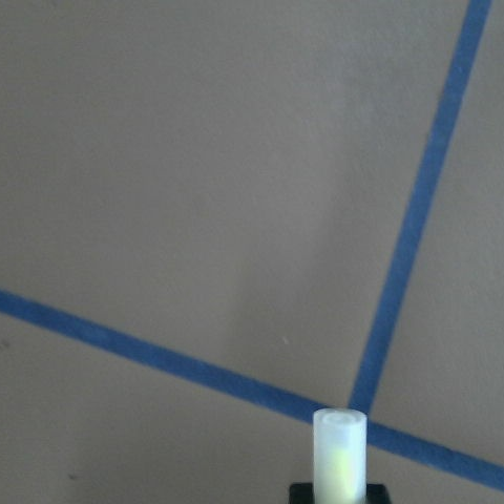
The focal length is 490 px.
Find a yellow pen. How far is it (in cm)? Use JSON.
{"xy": [338, 458], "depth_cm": 14.9}
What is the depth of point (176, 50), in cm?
23.2
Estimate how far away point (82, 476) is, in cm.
21.1
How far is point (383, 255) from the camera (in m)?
0.218
